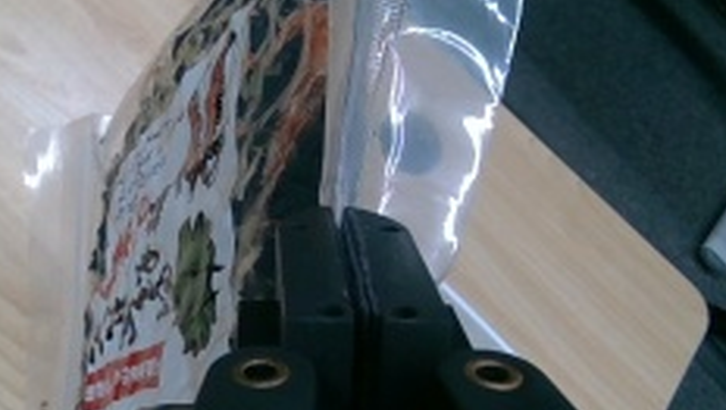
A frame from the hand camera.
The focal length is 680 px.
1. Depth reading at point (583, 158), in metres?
Roughly 1.43 meters from the viewpoint.
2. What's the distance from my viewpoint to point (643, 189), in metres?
Estimated at 1.46 meters.
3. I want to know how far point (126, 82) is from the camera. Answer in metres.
It's roughly 0.41 meters from the lens.
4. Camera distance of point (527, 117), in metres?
Point (527, 117) sits about 1.41 meters away.
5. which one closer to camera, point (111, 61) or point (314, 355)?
Point (314, 355), it seems.
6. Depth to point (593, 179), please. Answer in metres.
Somewhere near 1.42 meters.
